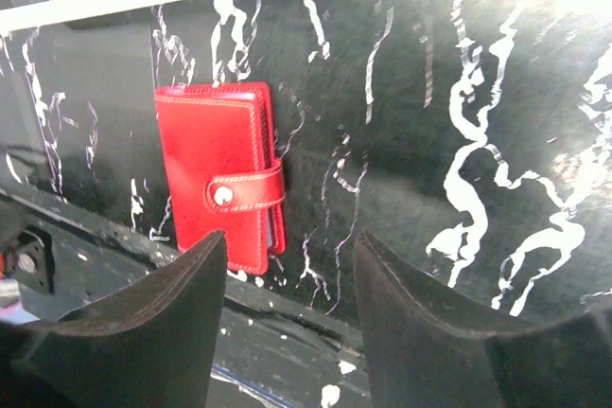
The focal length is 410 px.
I'm curious how long the card holder is. -> About 11.0cm
Could you estimate how far the card holder is from the camera? -> About 22.6cm
